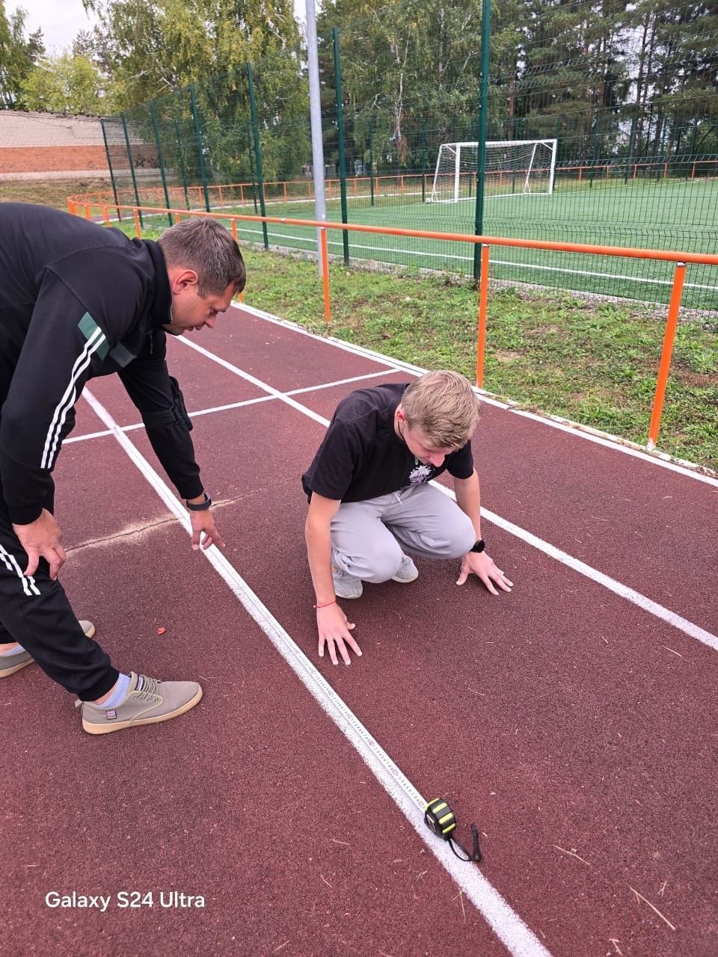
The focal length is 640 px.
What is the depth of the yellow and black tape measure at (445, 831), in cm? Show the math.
Edges: (427, 803), (482, 858)
Actual size ≈ 23.2 cm
Size in the image = √((482 − 427)² + (858 − 803)²) = 78 px
Depth = focal length × actual size / size in the image = 640 × 23.2 / 78 = 190.4 cm
